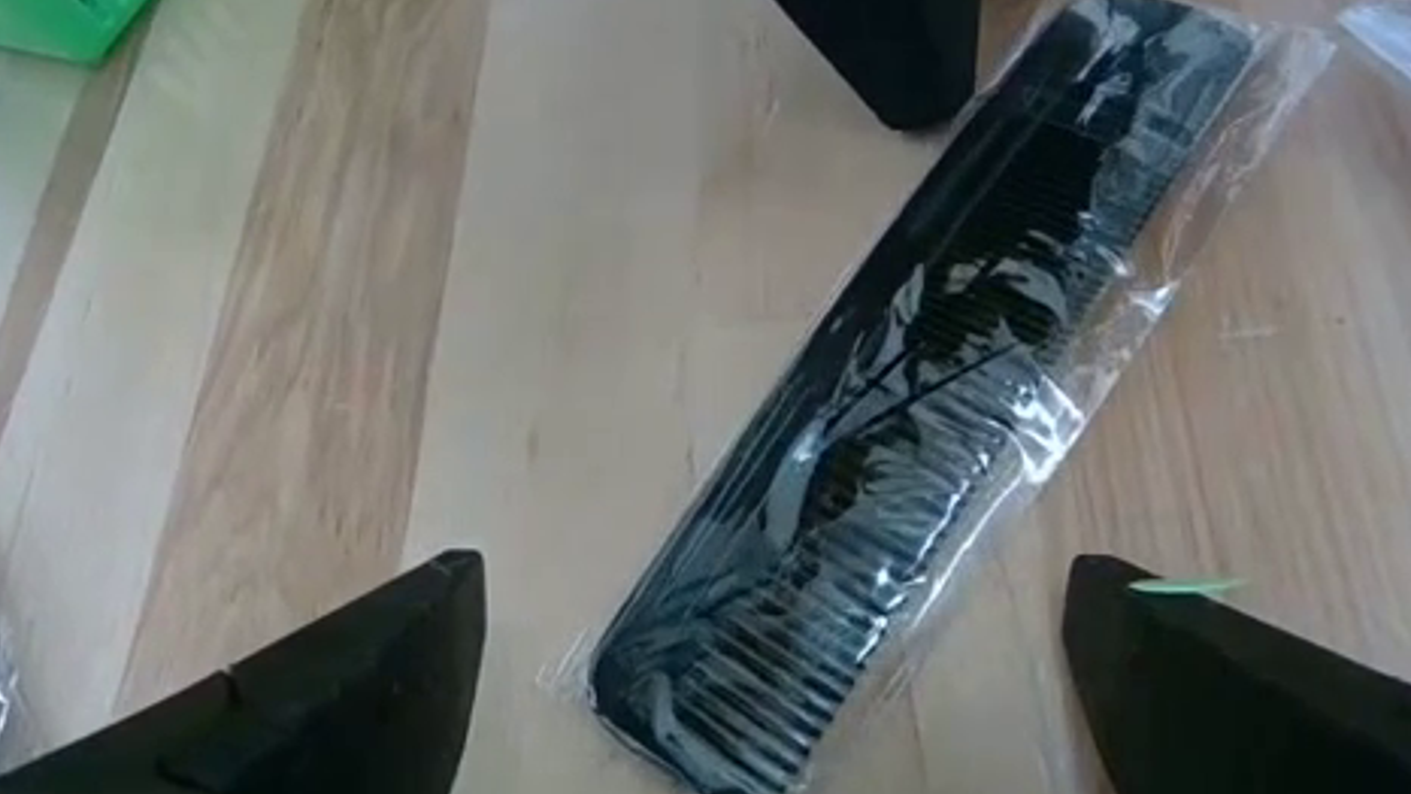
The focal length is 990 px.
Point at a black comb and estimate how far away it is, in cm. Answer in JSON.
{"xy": [915, 416], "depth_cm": 12.7}
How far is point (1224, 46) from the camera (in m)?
0.14
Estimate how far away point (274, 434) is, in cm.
16.0
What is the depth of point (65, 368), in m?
0.18
